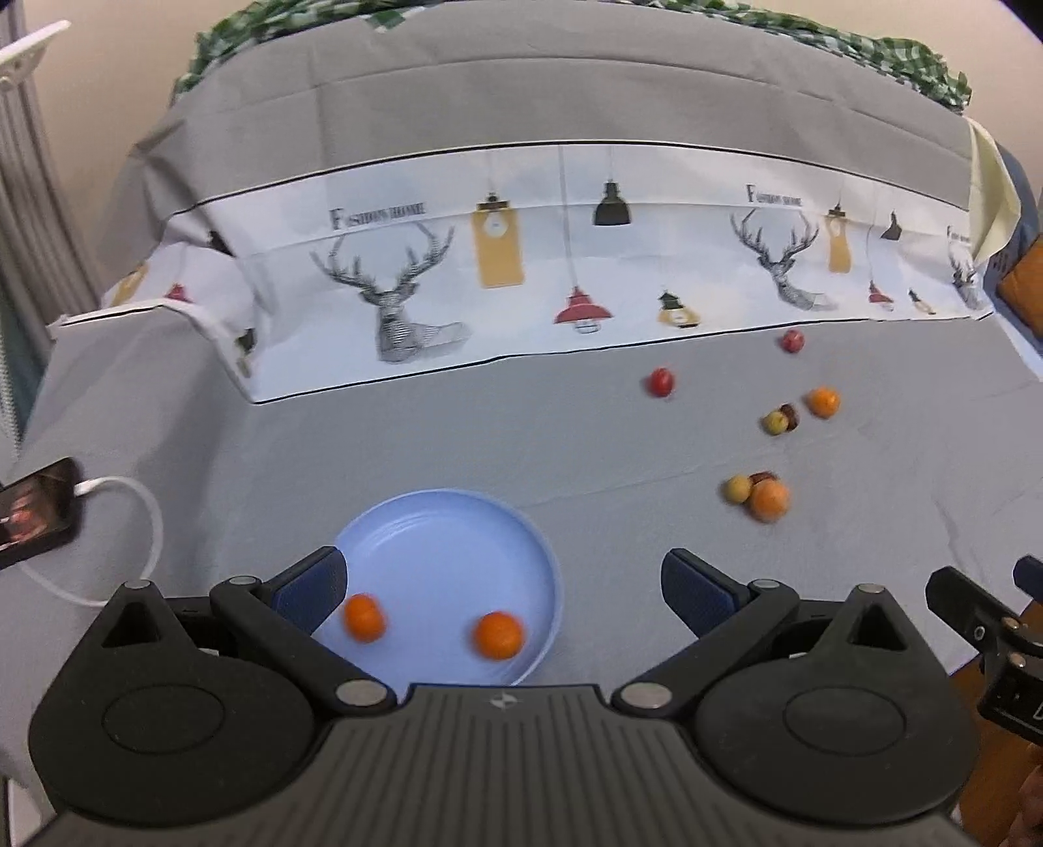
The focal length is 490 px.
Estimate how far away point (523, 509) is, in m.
0.437
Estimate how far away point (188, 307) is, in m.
0.431
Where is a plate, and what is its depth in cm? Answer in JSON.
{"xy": [443, 557], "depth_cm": 39.7}
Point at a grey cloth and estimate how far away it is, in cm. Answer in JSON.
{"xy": [888, 477], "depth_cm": 43.0}
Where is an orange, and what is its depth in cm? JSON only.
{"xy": [497, 636], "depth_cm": 32.8}
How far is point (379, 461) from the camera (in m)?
0.479
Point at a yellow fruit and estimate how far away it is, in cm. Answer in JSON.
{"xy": [736, 489], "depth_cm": 42.6}
